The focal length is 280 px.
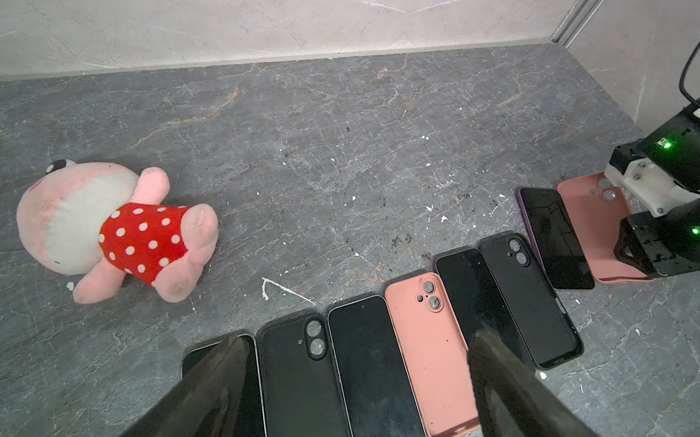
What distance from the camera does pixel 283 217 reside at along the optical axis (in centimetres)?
38.3

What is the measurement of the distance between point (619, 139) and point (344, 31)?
1.850 ft

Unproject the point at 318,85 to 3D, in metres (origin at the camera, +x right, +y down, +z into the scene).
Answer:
(-0.056, -0.226, 0.496)

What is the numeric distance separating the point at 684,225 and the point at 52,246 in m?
0.606

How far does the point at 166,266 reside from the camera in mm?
290

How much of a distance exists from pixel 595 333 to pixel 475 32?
0.583 metres

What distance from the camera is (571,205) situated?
16.11 inches

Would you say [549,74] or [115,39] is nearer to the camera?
[115,39]

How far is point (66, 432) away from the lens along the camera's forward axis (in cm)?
27.5

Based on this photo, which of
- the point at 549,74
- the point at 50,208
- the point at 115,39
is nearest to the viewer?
the point at 50,208

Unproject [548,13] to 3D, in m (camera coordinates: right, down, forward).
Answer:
(0.463, -0.448, 0.611)

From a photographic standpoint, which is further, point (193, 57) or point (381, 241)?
point (193, 57)

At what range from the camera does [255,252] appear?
360 mm

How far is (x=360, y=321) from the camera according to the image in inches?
13.14

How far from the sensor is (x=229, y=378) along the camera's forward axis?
88mm

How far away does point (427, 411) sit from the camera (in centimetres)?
30.7

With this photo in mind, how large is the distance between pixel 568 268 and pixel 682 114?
217 mm

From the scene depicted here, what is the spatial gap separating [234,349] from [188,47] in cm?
56.7

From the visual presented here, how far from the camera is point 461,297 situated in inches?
14.07

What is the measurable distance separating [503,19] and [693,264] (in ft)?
1.827

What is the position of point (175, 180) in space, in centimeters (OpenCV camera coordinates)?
(-23.6, -5.0, 39.0)

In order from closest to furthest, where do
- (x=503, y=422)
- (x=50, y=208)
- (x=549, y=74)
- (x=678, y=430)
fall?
1. (x=503, y=422)
2. (x=50, y=208)
3. (x=678, y=430)
4. (x=549, y=74)

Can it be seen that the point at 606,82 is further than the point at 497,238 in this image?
Yes
